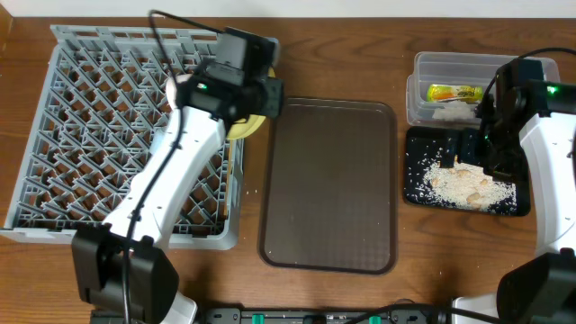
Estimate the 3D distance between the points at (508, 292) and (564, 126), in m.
0.205
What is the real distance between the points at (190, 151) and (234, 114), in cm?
8.4
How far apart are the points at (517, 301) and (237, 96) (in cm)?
41.0
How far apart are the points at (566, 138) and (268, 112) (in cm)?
42.0
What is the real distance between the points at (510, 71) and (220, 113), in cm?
43.4
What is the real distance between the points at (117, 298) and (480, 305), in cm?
48.7
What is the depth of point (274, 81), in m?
0.677
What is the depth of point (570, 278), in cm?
39.9
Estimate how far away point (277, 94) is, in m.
0.679
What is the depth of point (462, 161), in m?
0.669
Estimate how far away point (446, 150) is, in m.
0.698
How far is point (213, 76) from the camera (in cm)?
57.4
